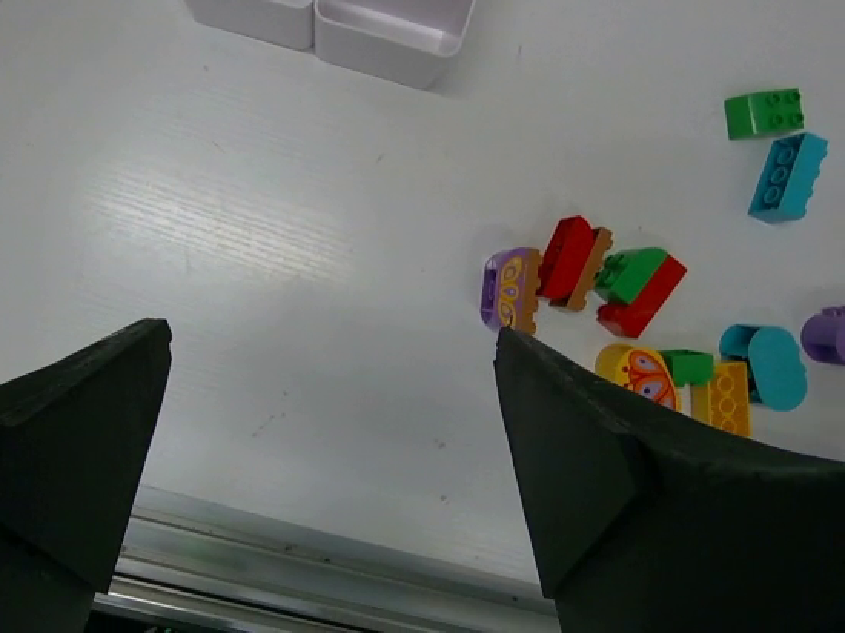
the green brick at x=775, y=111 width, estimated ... 3.4 centimeters.
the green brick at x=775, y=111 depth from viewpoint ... 45.0 centimeters.
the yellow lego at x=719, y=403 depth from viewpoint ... 44.0 centimeters.
